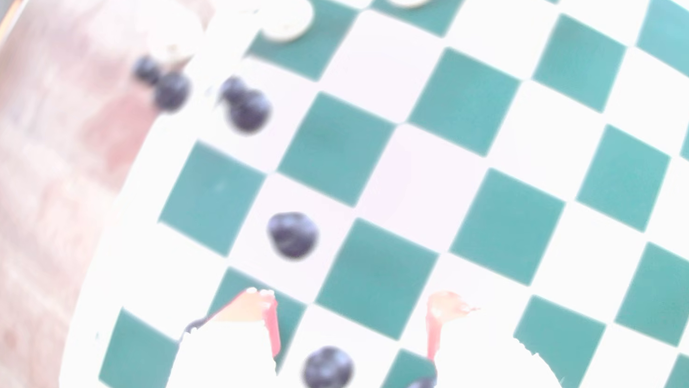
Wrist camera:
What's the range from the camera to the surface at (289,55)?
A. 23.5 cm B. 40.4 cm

A. 23.5 cm

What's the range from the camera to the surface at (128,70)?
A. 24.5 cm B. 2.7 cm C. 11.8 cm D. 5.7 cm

A. 24.5 cm

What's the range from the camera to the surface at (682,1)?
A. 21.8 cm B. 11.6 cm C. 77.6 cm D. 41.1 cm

A. 21.8 cm

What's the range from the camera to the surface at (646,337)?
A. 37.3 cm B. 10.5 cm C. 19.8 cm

C. 19.8 cm

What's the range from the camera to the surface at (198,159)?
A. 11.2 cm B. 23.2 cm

B. 23.2 cm

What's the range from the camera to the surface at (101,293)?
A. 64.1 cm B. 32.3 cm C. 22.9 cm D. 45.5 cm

C. 22.9 cm

